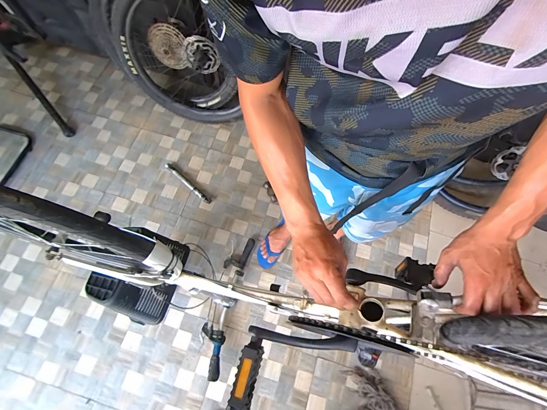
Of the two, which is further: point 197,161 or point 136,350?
point 197,161

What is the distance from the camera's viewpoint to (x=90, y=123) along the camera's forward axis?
4.830ft

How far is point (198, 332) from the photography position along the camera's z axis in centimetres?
113.9

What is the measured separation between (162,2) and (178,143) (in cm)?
60.7

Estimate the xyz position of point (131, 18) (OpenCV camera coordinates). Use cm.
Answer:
(-56.9, -74.4, 107.8)

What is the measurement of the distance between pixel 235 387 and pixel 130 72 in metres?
1.331

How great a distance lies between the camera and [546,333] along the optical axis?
0.309m

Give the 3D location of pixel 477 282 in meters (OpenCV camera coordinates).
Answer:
(0.298, 0.113, 0.395)

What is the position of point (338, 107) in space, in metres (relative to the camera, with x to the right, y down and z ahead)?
(0.075, -0.112, 0.309)

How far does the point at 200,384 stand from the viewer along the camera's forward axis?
3.526 feet

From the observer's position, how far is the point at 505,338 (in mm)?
345

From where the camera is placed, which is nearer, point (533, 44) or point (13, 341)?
point (533, 44)

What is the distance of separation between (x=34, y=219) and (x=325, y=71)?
454mm

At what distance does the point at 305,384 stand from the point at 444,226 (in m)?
0.970

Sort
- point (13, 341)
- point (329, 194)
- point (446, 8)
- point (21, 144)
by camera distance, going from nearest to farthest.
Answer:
point (446, 8) → point (329, 194) → point (13, 341) → point (21, 144)

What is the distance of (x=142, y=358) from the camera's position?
3.640 ft

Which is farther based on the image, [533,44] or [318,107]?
[318,107]

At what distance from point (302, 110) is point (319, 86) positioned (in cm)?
3.7

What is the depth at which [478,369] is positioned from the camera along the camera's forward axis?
0.440 metres

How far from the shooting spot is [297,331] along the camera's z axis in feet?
3.789

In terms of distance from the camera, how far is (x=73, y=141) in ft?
4.737

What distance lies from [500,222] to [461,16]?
0.336 metres

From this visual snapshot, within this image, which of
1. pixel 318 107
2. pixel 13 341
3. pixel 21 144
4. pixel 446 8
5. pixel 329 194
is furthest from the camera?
pixel 21 144
